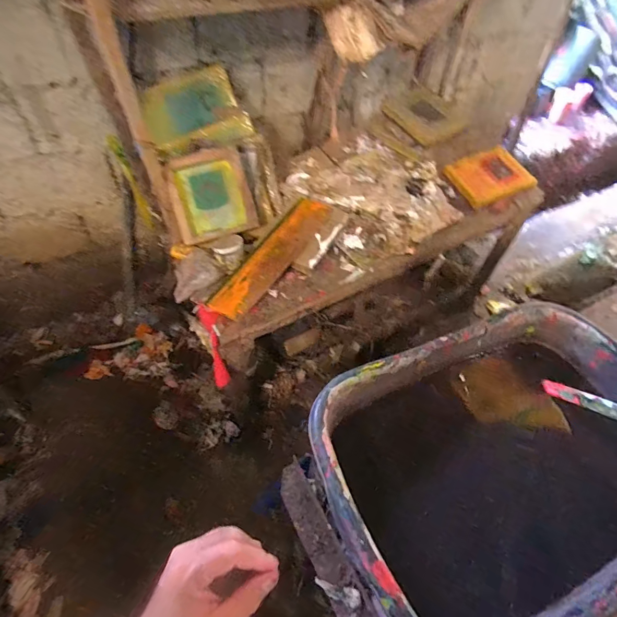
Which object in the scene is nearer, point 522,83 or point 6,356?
point 6,356

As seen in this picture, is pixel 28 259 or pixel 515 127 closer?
pixel 28 259

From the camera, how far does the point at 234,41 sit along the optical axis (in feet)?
4.79

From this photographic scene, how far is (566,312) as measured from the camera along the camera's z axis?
0.60 meters

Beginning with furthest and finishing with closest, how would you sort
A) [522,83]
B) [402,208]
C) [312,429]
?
1. [522,83]
2. [402,208]
3. [312,429]

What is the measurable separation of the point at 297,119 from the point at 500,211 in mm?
981

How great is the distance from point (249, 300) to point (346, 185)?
64.0 centimetres

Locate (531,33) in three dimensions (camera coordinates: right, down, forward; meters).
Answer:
(1.127, -1.390, 2.003)

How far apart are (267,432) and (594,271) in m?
1.77

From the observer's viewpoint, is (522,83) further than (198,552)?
Yes

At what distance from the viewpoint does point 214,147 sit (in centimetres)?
134.1

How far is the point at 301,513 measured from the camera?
21.78 inches

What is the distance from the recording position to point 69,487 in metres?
1.55

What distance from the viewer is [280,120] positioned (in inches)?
70.15

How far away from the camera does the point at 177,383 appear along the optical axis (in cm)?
173.2

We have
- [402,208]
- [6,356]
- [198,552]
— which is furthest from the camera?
[6,356]

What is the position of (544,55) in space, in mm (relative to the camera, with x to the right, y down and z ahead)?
(1283, -1377, 2160)

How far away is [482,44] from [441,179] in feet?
2.85

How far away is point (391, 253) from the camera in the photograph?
4.178 feet

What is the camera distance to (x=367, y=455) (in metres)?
0.58

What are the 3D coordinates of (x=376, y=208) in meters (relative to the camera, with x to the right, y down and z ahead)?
(0.242, -0.354, 1.406)

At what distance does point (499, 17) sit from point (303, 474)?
2.20 m

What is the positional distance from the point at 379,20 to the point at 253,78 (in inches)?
22.56
